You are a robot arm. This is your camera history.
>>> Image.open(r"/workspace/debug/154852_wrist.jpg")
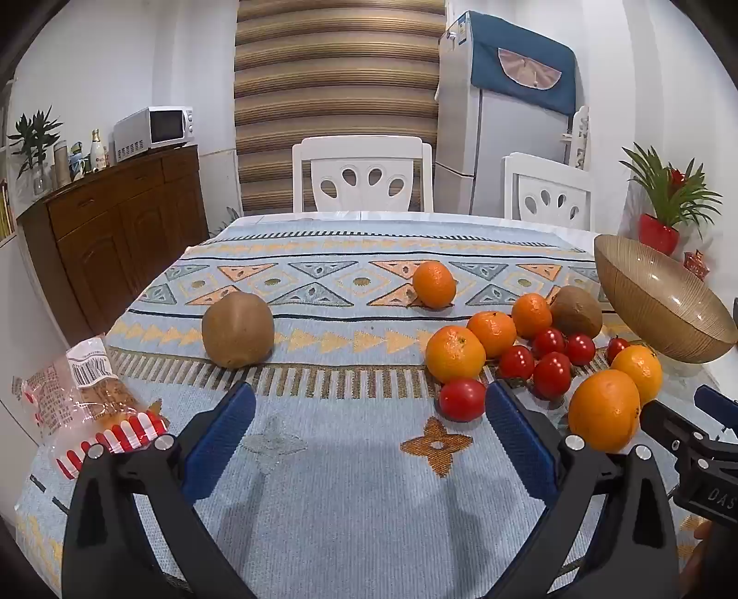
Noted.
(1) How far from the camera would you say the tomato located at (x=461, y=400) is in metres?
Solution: 0.158 metres.
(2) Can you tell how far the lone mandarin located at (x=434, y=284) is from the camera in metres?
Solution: 0.254 metres.
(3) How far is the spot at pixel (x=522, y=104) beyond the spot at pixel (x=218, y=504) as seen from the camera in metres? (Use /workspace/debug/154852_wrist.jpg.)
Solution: 0.753 metres.
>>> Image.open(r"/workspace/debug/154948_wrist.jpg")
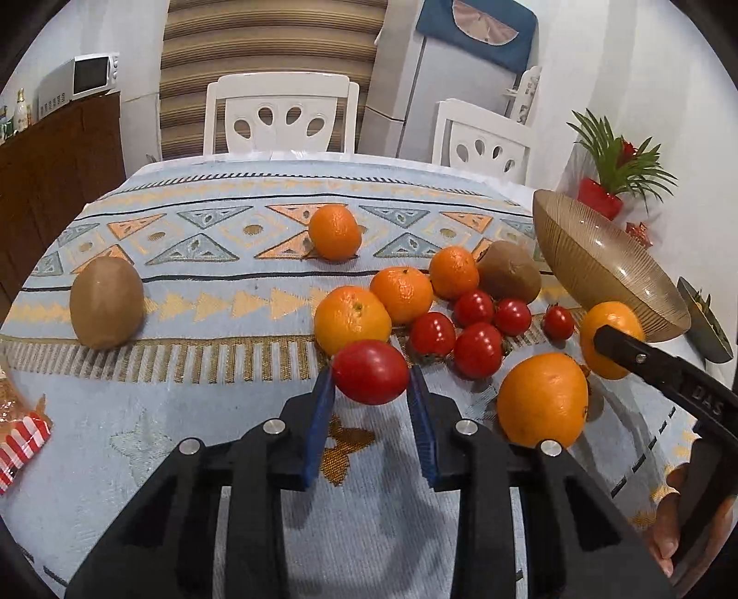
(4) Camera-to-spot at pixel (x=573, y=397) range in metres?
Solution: 0.107 metres.
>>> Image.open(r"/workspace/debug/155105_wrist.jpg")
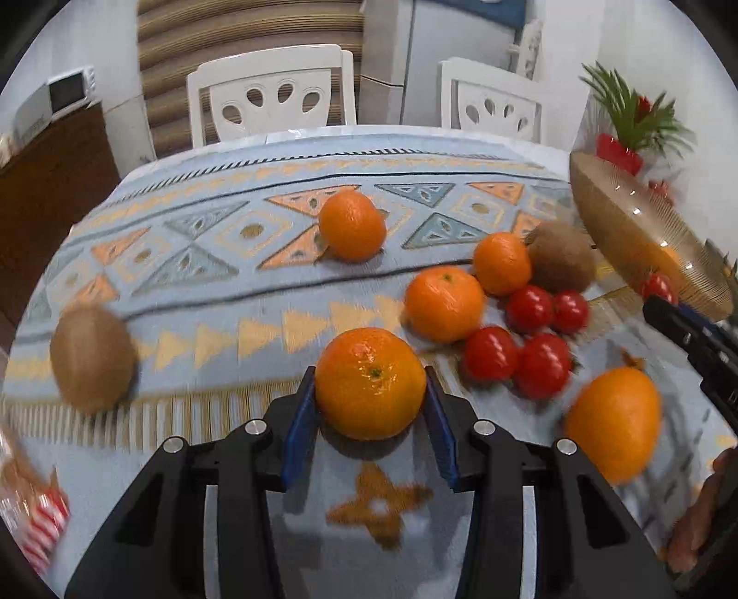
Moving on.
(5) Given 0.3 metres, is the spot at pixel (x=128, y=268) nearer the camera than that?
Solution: Yes.
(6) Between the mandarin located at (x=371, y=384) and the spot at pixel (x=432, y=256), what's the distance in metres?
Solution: 0.125 metres.
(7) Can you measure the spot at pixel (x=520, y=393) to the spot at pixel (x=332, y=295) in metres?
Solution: 0.119 metres.
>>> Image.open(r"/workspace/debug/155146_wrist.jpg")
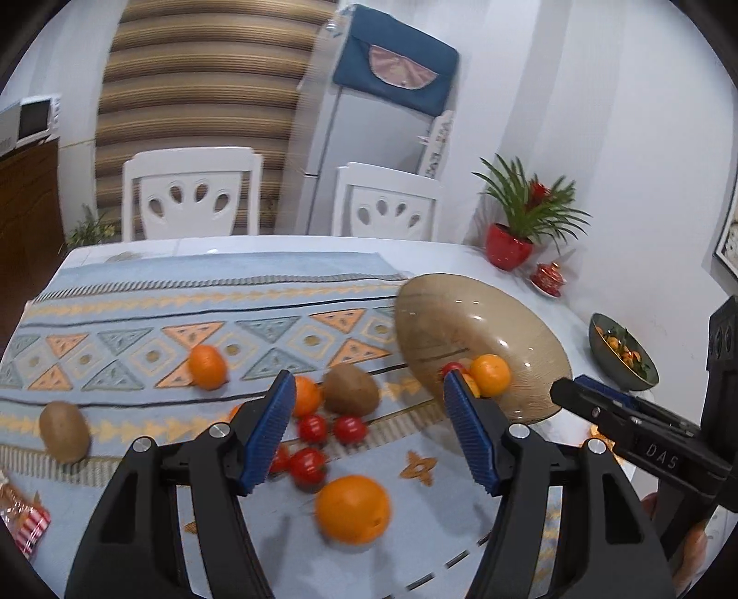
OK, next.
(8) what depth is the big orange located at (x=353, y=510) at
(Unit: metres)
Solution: 0.156 metres.
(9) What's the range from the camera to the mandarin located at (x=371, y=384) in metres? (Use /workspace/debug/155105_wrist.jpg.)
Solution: 0.092 metres.
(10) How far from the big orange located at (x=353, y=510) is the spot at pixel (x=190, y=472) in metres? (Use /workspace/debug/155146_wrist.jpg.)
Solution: 0.145 metres.
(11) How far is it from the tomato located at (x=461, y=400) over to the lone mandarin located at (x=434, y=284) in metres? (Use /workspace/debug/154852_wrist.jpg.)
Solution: 0.122 metres.
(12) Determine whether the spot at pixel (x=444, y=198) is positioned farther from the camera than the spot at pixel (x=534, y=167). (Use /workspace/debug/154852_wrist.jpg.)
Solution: Yes.
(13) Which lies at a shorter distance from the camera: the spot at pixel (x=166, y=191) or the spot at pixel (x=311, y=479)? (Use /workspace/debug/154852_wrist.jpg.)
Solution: The spot at pixel (x=311, y=479).
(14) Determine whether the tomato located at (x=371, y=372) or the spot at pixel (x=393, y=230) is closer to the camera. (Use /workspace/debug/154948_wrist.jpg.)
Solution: The tomato located at (x=371, y=372).
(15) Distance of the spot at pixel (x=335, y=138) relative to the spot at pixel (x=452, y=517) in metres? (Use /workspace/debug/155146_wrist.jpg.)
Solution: 1.213 metres.
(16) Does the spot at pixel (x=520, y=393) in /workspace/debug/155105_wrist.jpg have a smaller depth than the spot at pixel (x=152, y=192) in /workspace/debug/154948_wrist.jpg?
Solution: Yes.
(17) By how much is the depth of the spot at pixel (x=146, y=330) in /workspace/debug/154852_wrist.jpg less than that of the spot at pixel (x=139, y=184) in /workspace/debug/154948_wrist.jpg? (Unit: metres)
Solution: 0.066 metres.
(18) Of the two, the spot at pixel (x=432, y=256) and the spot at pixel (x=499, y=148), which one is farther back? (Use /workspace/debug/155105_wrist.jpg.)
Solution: The spot at pixel (x=499, y=148).
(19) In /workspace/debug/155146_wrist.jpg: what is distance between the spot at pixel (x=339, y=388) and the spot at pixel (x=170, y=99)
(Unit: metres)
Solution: 1.777 metres.
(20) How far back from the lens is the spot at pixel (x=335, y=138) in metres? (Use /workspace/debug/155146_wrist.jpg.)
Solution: 1.016 metres.
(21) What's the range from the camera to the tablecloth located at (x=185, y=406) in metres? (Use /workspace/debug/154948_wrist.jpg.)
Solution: 0.119 metres.
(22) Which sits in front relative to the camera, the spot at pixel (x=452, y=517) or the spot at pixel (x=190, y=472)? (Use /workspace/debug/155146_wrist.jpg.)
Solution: The spot at pixel (x=190, y=472).
